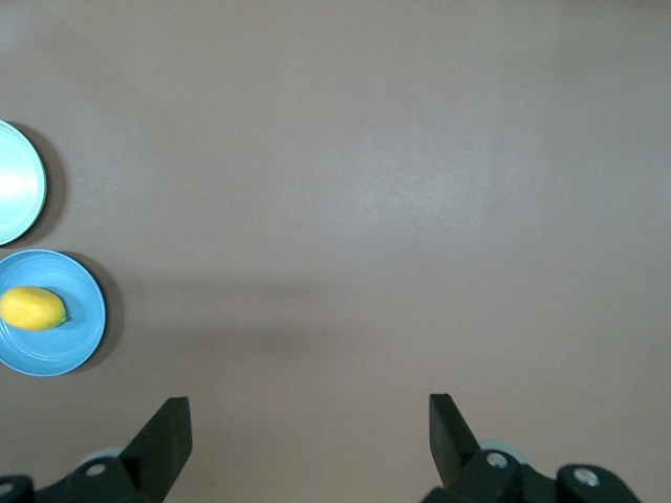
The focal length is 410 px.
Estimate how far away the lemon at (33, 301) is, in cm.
61.5
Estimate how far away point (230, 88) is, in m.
0.62
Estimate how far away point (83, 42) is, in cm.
61.6
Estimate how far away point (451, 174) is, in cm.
61.8
